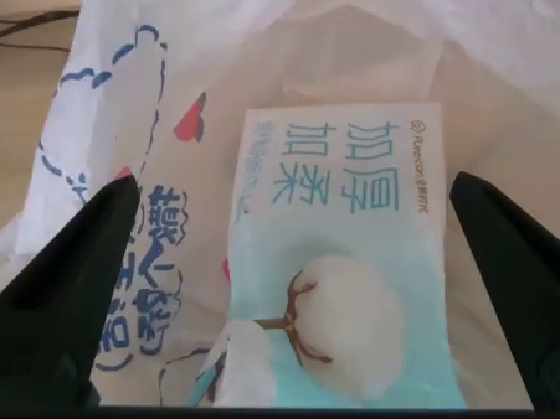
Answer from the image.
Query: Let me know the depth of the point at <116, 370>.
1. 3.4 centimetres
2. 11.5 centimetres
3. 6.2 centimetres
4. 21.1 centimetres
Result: 4. 21.1 centimetres
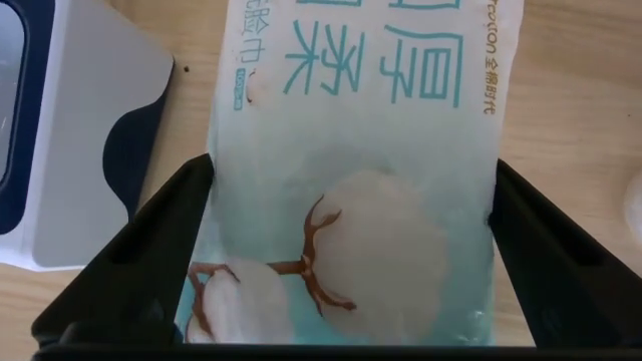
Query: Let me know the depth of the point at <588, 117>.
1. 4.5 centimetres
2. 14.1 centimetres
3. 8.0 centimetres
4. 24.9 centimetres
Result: 2. 14.1 centimetres
